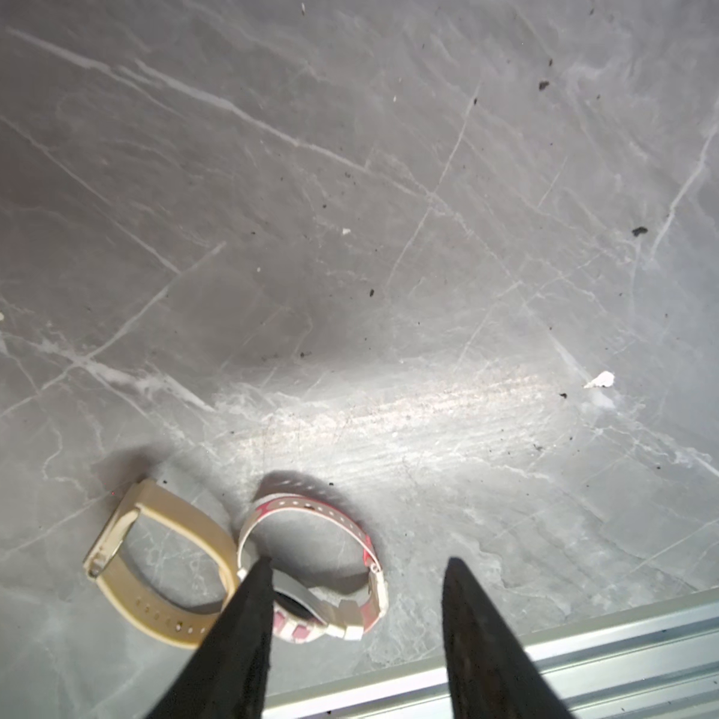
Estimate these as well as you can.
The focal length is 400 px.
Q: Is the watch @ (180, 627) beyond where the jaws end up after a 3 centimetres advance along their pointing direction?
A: yes
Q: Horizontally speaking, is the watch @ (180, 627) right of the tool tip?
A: no
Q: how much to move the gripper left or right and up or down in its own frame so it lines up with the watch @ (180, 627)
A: left by 8.1 centimetres and down by 9.6 centimetres
